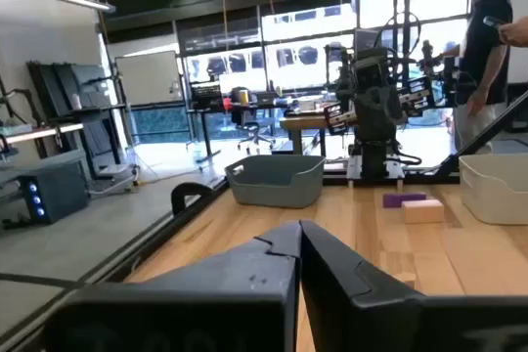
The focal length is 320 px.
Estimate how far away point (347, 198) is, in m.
0.666
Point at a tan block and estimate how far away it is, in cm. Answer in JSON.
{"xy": [423, 211], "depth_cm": 52.6}
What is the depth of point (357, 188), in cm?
71.7
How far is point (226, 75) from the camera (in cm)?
450.3
